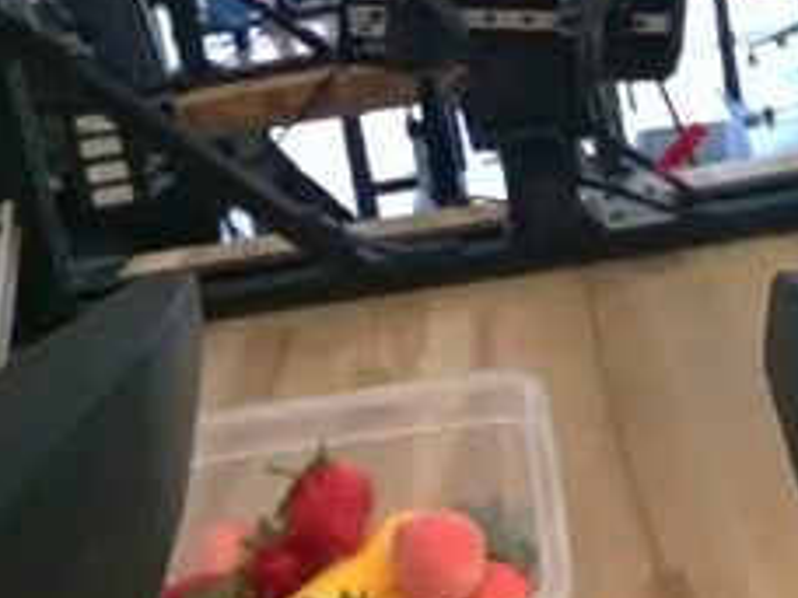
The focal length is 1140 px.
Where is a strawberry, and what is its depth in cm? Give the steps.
Location: (330, 491)
Endpoints: (305, 556), (350, 466)
Apparent size = sqrt((350 - 305)**2 + (556 - 466)**2) = 101 px
True size ~ 3.6 cm
Depth = focal length * true size / apparent size = 1140 * 3.6 / 101 = 40.6 cm
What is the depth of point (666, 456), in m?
0.503
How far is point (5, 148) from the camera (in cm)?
76.0
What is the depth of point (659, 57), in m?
0.612
